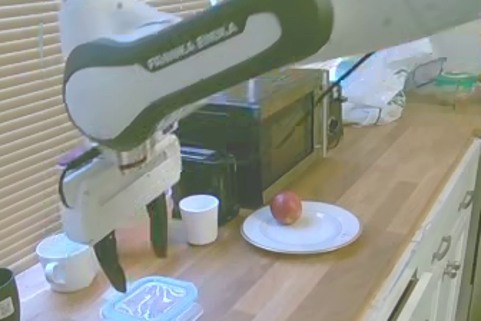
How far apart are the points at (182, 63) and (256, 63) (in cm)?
6.2
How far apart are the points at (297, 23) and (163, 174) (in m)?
0.364
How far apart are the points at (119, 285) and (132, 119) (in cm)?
29.5
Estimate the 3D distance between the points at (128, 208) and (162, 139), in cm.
9.5
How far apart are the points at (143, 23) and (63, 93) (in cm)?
12.1
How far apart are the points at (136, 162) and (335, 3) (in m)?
0.331
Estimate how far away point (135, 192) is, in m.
0.702
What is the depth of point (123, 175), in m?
0.680
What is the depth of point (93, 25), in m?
0.574
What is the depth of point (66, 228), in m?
0.644
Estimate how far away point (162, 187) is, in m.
0.749
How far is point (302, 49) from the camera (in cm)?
42.6
